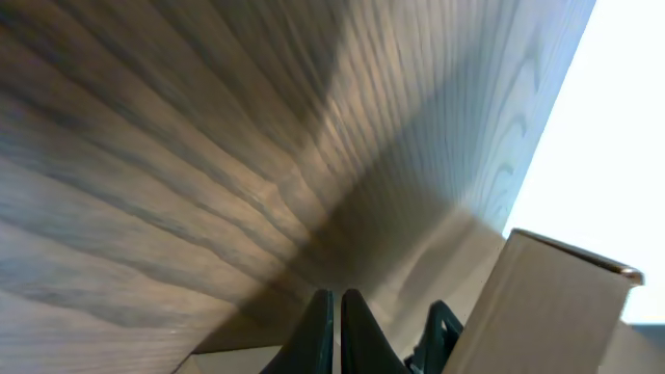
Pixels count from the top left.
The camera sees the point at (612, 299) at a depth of 106 mm.
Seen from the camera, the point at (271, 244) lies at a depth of 150 mm.
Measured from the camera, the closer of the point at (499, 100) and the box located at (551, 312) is the box located at (551, 312).
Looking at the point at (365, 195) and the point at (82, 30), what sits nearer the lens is the point at (82, 30).
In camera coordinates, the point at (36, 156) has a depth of 67 mm.
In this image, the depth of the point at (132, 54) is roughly 69 mm.
